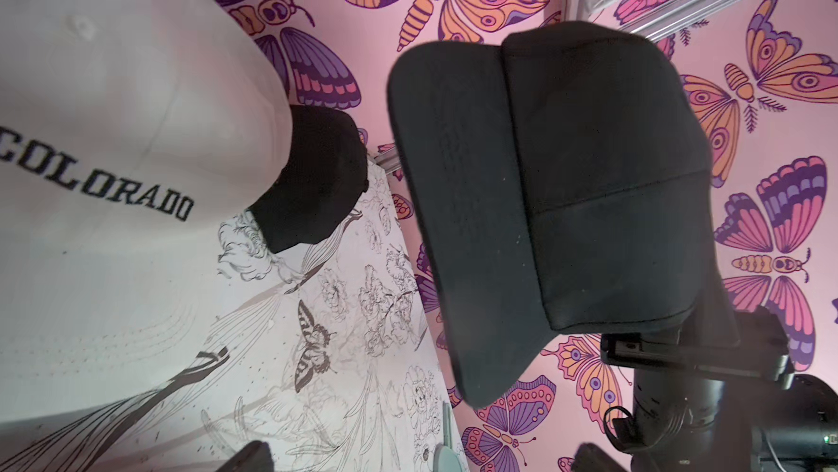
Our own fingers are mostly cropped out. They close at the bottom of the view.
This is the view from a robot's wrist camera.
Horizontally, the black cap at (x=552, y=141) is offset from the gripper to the right.
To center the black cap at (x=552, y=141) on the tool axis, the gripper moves 6.1 centimetres to the right and 7.4 centimetres up.
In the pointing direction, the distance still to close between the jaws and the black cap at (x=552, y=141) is 10.3 centimetres.
